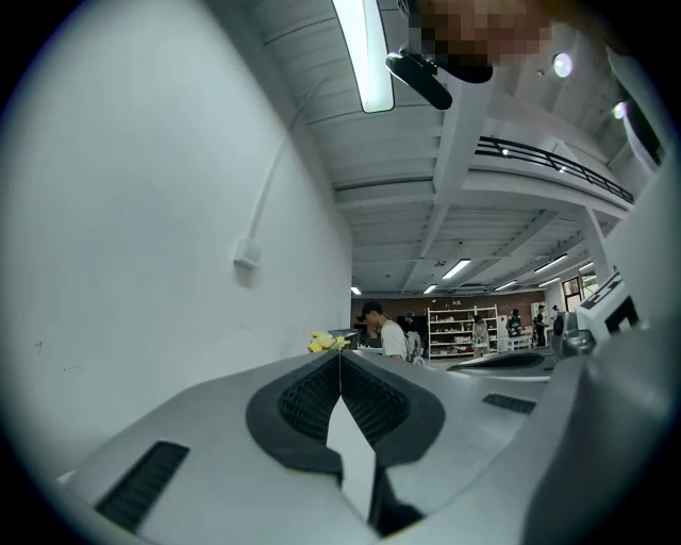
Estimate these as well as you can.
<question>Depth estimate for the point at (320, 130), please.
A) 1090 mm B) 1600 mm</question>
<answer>A</answer>
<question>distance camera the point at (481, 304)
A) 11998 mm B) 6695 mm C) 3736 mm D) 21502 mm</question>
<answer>C</answer>
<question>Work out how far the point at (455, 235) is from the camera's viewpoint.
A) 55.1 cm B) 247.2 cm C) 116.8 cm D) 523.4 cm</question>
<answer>B</answer>
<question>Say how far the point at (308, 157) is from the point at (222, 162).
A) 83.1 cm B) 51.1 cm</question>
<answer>A</answer>
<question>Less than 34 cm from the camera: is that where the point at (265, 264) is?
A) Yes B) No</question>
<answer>B</answer>
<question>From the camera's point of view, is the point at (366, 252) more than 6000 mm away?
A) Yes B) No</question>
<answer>B</answer>
